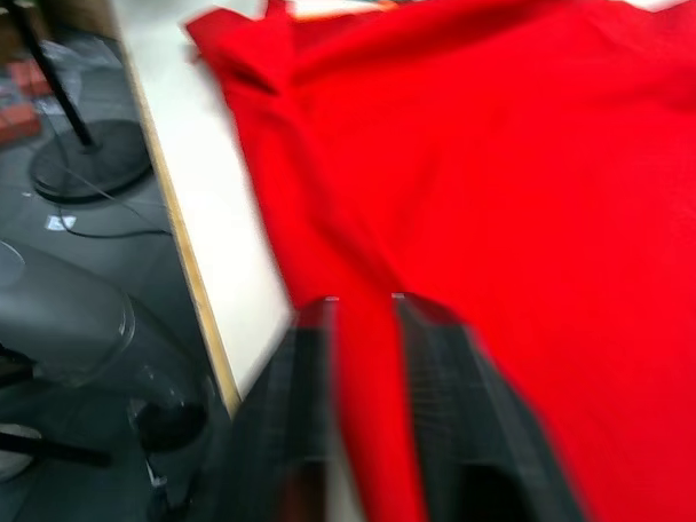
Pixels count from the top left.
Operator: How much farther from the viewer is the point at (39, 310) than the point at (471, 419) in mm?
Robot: 293
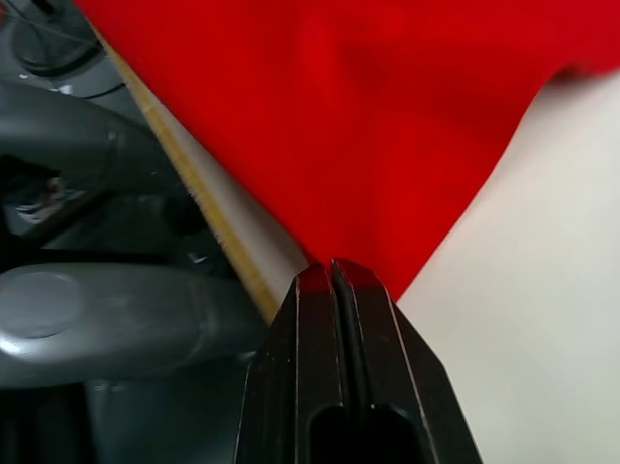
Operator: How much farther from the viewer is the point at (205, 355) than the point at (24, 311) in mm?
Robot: 115
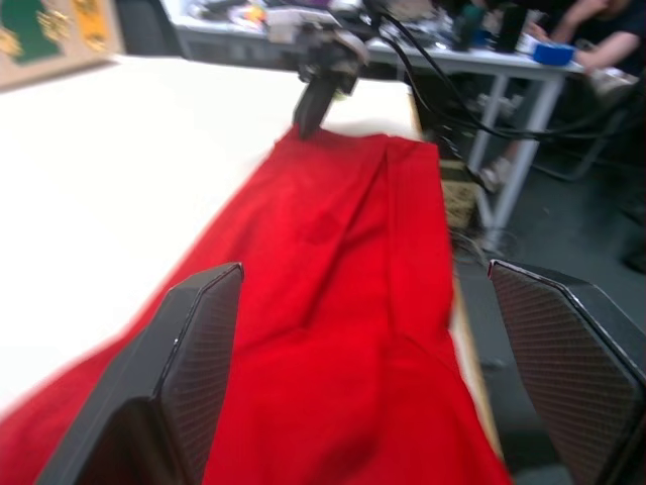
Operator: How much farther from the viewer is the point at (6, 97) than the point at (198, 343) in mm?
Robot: 403
